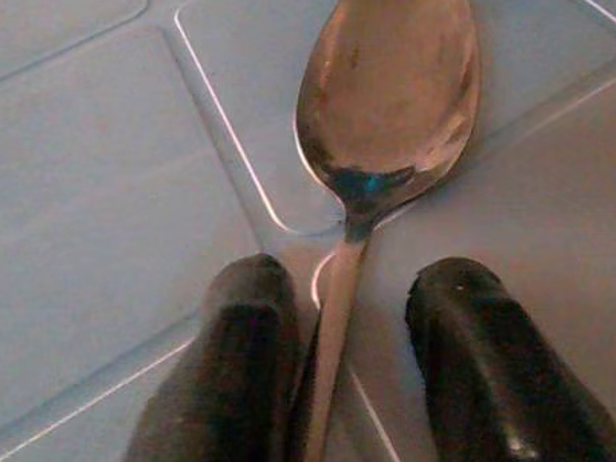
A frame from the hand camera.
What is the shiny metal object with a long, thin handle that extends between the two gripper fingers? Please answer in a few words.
A metal spoon
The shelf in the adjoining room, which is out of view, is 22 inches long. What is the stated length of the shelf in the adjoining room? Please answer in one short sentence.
The shelf is 22 inches long.
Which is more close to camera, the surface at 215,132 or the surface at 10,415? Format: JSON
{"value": "surface at 10,415"}
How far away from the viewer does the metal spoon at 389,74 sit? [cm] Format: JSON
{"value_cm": 12.9}
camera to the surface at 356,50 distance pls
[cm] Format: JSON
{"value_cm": 13.1}
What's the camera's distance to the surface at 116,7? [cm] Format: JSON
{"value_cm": 16.8}
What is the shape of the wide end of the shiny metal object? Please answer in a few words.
A rounded oval
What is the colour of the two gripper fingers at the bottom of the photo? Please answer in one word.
Black
